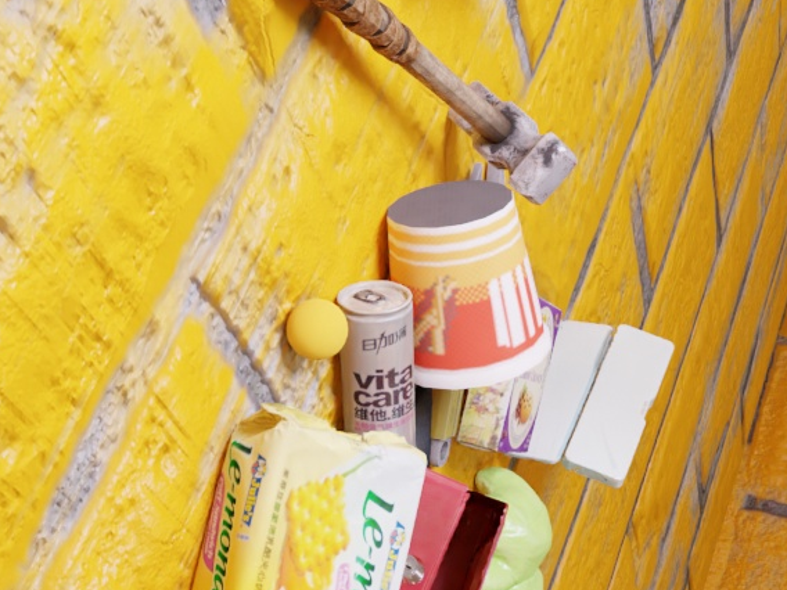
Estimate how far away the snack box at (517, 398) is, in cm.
118.2
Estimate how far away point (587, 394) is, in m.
1.31
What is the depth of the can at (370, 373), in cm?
92.4
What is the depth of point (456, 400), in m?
1.10
